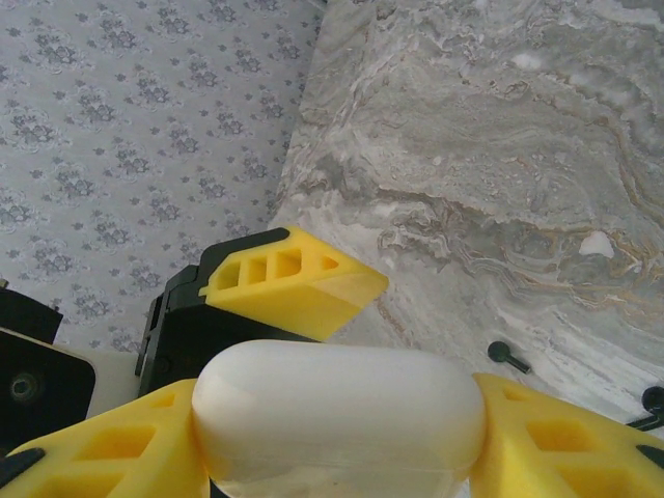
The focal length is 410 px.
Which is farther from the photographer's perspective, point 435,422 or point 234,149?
point 234,149

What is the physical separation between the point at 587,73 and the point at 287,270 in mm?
300

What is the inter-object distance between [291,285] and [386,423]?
2.69 inches

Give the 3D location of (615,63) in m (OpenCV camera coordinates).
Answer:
(0.203, -0.134, 0.289)

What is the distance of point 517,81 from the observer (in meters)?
0.354

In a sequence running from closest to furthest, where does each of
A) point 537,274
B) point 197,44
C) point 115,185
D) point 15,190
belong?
point 537,274 → point 15,190 → point 115,185 → point 197,44

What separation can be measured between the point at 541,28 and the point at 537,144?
0.361ft

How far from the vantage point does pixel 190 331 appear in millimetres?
147

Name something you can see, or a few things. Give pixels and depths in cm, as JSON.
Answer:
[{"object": "tiny black earbud", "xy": [507, 356], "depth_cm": 30.0}, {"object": "white charging case", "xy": [337, 410], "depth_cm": 7.1}]

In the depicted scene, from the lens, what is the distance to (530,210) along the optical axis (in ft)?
1.040

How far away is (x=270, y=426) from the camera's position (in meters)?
0.071

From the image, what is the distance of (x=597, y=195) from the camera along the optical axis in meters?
0.279

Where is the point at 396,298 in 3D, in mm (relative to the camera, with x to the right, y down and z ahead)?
(65, 50, 414)

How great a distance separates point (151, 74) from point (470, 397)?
704mm

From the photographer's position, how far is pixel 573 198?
0.291 metres

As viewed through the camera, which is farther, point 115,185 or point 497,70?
point 115,185

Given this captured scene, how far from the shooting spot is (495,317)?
12.60 inches

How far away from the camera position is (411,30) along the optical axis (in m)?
0.497
